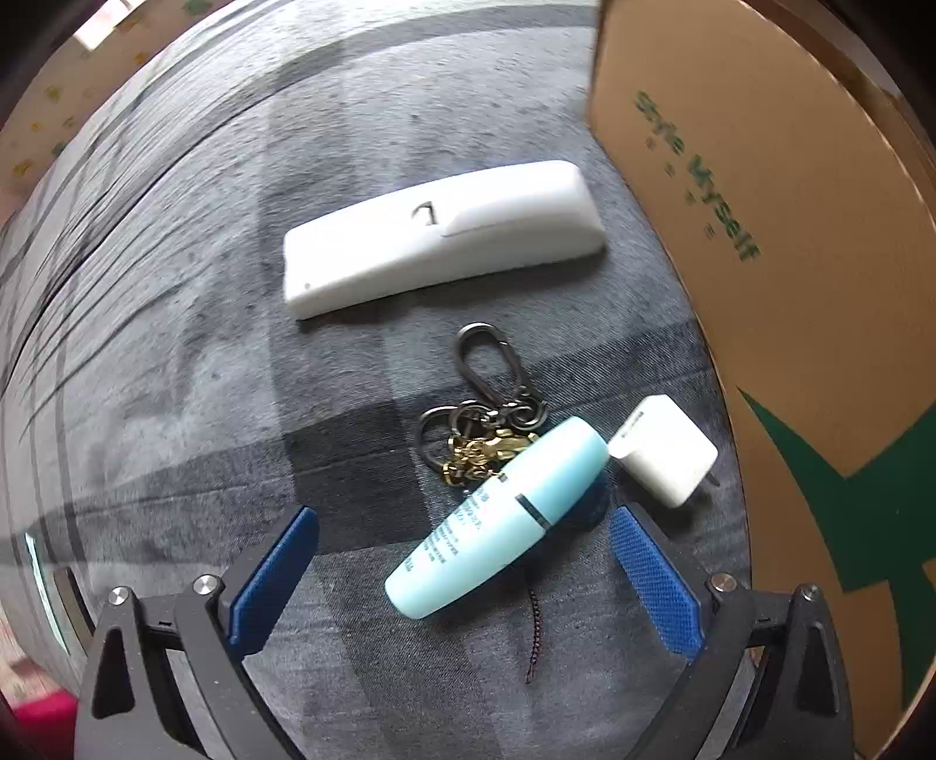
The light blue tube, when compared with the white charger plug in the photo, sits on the left.
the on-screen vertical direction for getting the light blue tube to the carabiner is up
